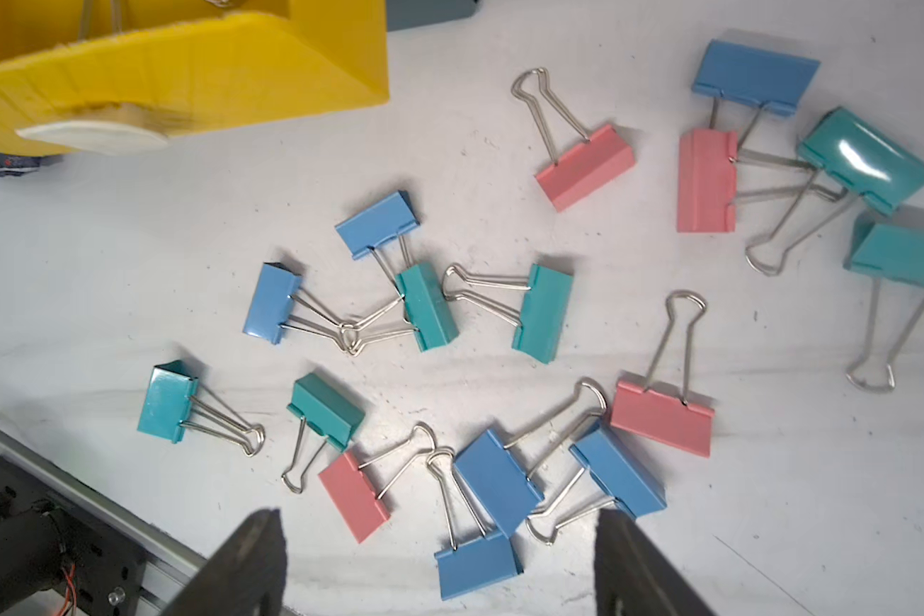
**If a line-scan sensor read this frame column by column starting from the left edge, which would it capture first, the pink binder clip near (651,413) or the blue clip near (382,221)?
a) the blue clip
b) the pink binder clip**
a)

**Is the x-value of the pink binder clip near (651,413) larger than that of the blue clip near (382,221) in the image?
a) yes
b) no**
a)

